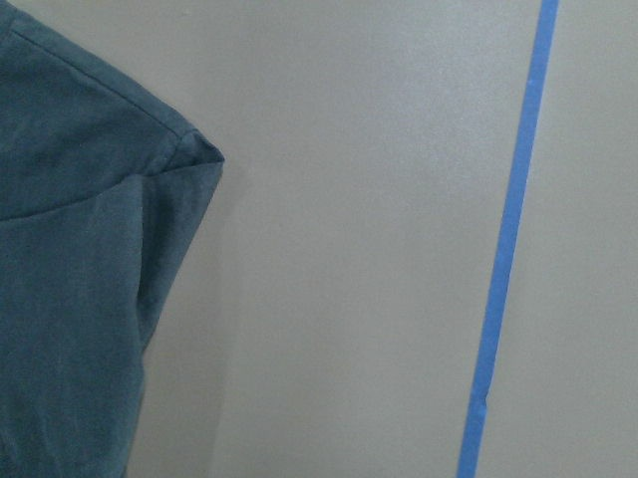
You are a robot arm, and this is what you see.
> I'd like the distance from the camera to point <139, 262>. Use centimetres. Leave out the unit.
26.0
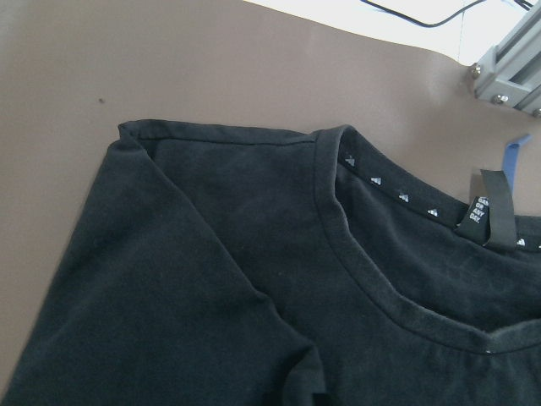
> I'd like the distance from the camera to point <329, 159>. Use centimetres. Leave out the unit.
24.8
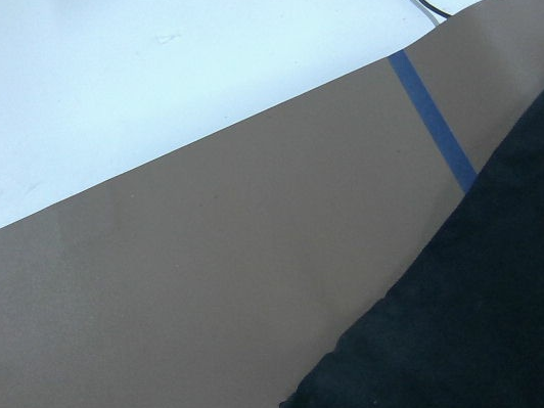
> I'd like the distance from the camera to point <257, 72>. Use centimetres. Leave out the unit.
42.5
